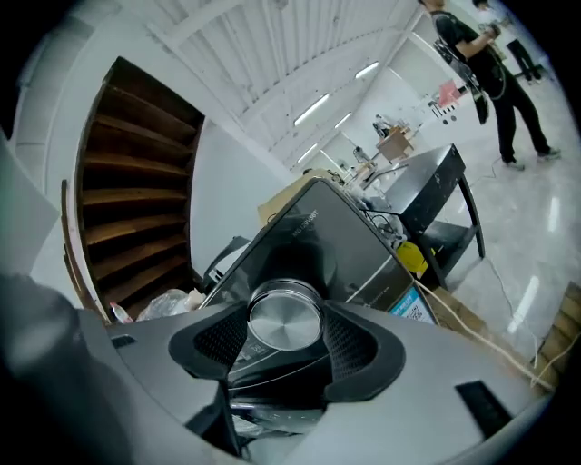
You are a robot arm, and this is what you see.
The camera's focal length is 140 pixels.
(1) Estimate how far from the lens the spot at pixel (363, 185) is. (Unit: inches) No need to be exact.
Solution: 46
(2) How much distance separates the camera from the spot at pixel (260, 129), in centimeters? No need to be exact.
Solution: 246
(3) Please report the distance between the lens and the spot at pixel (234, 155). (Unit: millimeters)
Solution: 1411
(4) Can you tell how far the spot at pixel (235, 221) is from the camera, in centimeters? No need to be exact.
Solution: 154
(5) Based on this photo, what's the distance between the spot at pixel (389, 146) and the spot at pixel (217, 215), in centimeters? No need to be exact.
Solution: 463
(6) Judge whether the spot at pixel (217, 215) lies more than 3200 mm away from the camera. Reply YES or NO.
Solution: NO
